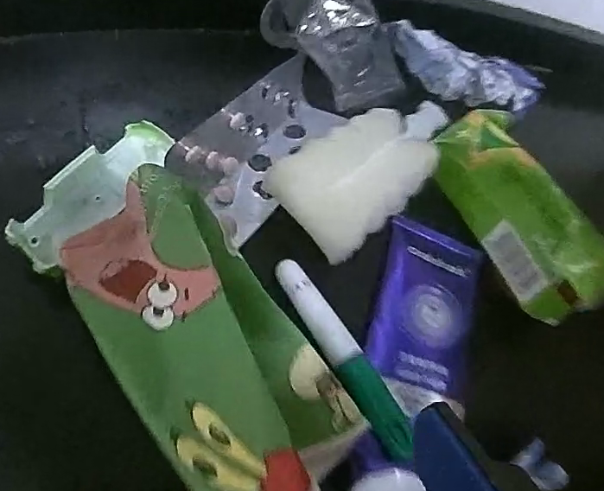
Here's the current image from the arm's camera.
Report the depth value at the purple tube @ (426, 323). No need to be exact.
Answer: 9 inches.
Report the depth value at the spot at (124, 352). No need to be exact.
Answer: 7 inches.
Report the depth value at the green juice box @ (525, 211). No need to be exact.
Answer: 10 inches.
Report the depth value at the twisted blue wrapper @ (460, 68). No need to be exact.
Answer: 12 inches.
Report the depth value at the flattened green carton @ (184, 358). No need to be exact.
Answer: 7 inches.
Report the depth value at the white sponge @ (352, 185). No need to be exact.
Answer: 9 inches.
